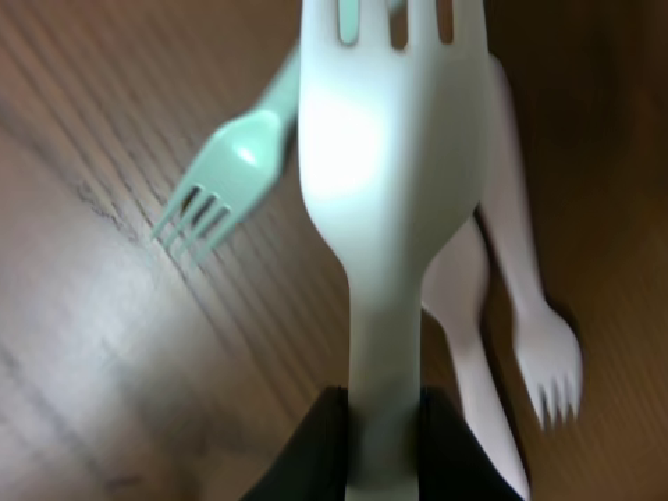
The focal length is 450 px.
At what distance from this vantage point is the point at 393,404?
8.5 cm

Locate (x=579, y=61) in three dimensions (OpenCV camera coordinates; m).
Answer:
(0.091, -0.070, 0.160)

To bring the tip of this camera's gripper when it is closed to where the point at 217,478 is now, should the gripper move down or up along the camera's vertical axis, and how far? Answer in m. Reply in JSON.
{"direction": "down", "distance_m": 0.062}

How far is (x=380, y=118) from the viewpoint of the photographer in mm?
87

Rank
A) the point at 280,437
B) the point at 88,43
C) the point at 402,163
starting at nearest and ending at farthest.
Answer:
the point at 402,163
the point at 88,43
the point at 280,437

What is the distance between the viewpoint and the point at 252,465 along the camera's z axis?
19.4cm

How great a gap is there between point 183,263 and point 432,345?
10.3 centimetres

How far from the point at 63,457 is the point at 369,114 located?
0.619 ft

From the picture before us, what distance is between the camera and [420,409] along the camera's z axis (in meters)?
0.081

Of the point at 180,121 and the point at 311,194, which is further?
the point at 180,121

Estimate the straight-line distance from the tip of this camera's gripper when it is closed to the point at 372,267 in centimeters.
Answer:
3.1

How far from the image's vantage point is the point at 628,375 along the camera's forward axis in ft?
0.629

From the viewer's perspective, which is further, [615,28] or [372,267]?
[615,28]

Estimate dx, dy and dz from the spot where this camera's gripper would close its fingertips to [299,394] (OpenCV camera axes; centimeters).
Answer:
(-2.1, 2.5, 9.2)

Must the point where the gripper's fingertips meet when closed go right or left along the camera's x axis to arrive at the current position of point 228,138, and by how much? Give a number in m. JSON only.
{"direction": "left", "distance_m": 0.043}

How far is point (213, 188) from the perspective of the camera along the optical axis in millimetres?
165

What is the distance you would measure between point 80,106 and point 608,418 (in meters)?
0.249

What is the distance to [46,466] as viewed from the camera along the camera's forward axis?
190 millimetres

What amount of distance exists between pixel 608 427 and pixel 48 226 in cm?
24.7

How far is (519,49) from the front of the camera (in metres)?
0.158

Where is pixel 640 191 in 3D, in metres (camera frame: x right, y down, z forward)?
(0.124, -0.024, 0.172)

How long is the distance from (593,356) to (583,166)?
0.275 ft

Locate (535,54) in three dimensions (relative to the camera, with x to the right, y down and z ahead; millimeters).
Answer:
(74, -72, 159)

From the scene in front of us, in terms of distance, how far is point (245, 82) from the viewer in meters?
0.158

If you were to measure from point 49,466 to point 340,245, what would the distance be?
176mm

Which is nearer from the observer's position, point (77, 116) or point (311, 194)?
point (311, 194)

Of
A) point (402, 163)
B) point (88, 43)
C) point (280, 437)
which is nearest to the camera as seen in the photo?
point (402, 163)
